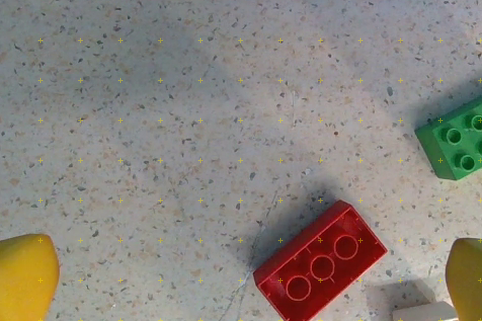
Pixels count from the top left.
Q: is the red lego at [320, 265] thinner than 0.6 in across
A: No.
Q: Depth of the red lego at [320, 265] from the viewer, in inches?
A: Roughly 8.1 in.
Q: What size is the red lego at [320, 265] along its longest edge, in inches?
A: Roughly 2.5 in.
